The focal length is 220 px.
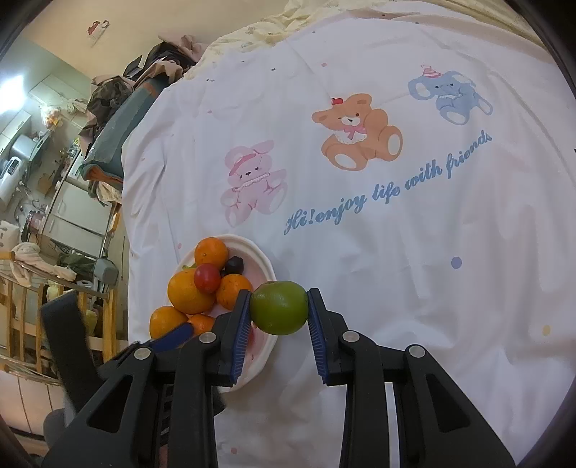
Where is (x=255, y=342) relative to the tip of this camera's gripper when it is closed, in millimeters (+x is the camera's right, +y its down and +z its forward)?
(-27, 77, 97)

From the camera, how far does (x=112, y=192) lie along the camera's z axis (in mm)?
687

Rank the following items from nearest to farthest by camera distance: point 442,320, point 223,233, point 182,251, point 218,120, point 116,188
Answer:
point 442,320 → point 223,233 → point 182,251 → point 218,120 → point 116,188

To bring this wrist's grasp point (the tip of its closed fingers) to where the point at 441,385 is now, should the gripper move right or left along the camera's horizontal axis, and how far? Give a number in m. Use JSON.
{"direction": "right", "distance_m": 0.052}

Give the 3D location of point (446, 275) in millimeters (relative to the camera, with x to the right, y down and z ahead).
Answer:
(145, 31, 150)

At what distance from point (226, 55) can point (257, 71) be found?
0.731ft

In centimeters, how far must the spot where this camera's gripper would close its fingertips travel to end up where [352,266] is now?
10.0

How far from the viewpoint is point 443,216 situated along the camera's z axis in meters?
0.167

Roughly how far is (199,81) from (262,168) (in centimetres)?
53.2

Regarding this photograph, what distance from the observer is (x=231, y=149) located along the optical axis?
364mm

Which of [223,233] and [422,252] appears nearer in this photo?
[422,252]

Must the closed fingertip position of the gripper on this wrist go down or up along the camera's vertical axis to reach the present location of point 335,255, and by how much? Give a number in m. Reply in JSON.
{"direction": "up", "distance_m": 0.021}

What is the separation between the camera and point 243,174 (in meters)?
0.324

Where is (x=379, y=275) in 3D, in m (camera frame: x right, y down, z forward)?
(0.092, 0.033, 0.187)

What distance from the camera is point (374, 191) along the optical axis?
214 mm

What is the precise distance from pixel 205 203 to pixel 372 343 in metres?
0.323

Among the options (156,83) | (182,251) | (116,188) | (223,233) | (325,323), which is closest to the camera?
(325,323)

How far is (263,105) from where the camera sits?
0.364 meters

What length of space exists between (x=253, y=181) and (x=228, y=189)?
0.150 feet

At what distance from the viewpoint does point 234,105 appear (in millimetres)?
406

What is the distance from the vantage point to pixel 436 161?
0.182 metres

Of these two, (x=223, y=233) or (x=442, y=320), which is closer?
(x=442, y=320)

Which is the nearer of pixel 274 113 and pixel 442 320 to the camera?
pixel 442 320

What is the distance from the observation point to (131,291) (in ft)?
1.163

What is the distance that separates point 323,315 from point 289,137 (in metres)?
0.277

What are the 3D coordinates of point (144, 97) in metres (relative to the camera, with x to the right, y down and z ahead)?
(-0.485, -0.510, 0.564)

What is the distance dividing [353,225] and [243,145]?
0.240 m
